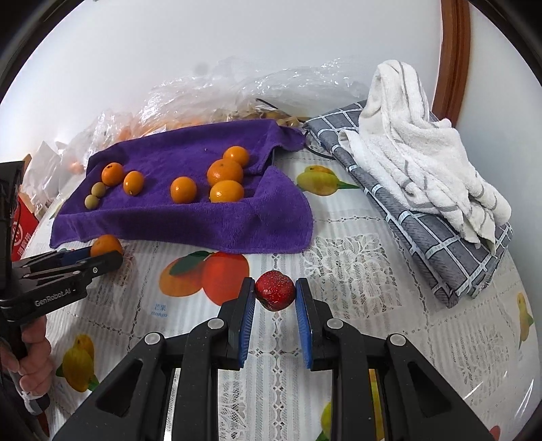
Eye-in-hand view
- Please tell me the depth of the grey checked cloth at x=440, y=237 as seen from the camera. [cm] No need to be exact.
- 15 centimetres from the camera.
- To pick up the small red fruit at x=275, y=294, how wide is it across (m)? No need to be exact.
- Close to 0.02 metres.
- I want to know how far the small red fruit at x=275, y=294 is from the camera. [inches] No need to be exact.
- Depth: 4 inches.
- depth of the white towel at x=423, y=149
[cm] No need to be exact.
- Roughly 16 centimetres.
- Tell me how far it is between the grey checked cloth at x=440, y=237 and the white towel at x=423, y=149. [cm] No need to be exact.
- ~9 centimetres
